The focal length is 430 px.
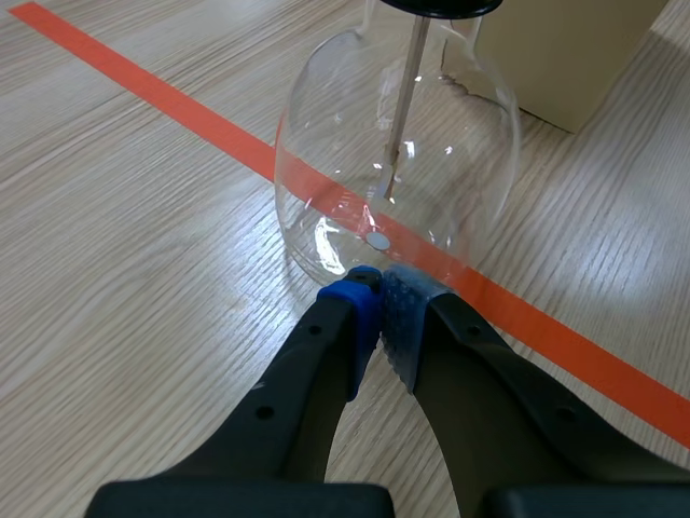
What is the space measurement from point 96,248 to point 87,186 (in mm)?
41

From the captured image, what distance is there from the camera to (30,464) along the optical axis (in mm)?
147

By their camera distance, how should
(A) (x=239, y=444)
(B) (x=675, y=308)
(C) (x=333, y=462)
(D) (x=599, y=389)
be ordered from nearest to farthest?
(A) (x=239, y=444)
(C) (x=333, y=462)
(D) (x=599, y=389)
(B) (x=675, y=308)

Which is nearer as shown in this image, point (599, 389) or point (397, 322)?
point (397, 322)

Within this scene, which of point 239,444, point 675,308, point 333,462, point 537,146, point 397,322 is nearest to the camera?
point 239,444

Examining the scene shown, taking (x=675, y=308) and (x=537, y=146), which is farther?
(x=537, y=146)

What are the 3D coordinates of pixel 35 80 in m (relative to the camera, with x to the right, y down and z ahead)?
(-0.190, -0.114, 0.255)

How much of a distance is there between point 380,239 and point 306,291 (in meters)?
0.045

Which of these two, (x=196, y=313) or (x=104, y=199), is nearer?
(x=196, y=313)

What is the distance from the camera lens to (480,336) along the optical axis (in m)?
0.089

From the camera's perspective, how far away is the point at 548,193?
234mm

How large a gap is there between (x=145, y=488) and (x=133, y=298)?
0.511 feet

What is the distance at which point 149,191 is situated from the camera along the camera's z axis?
0.704ft

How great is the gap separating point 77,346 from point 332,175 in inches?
5.55

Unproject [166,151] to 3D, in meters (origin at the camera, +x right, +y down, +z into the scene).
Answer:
(-0.099, -0.063, 0.230)

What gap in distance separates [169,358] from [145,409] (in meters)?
0.021

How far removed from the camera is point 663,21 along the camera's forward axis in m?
0.346

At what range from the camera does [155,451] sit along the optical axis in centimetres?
15.2

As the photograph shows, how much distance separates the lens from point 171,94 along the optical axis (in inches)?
10.09

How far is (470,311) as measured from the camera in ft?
0.320

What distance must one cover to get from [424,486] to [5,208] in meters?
0.227

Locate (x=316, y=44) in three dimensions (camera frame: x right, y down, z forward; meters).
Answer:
(-0.023, -0.155, 0.293)

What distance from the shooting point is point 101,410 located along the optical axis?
158 millimetres
